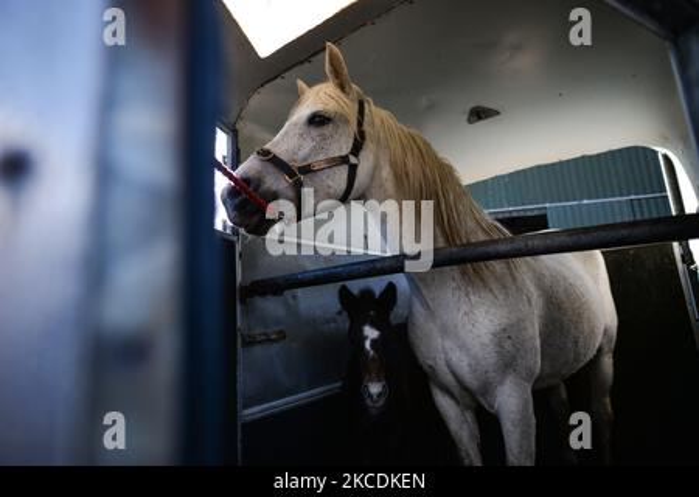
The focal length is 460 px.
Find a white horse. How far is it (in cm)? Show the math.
Pixel: (462, 302)
Endpoints: (294, 106), (608, 457)
Span in the image = sqrt((608 - 294)^2 + (457 - 106)^2) = 471 px
Real span: about 179.0 cm
Depth = focal length * real span / span in the image = 460 * 179.0 / 471 = 174.8 cm
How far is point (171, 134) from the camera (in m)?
0.635
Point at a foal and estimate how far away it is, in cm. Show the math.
Pixel: (387, 389)
Endpoints: (361, 291), (409, 462)
Span in the image = sqrt((409 - 361)^2 + (462 - 291)^2) = 178 px
Real span: about 89.2 cm
Depth = focal length * real span / span in the image = 460 * 89.2 / 178 = 230.5 cm
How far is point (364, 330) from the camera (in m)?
2.231
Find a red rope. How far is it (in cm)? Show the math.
Pixel: (241, 187)
Endpoints: (215, 162), (266, 208)
Span in the image = sqrt((266 - 215)^2 + (208 - 162)^2) = 69 px
Real span: about 24.0 cm
Depth = focal length * real span / span in the image = 460 * 24.0 / 69 = 160.0 cm
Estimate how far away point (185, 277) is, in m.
0.612
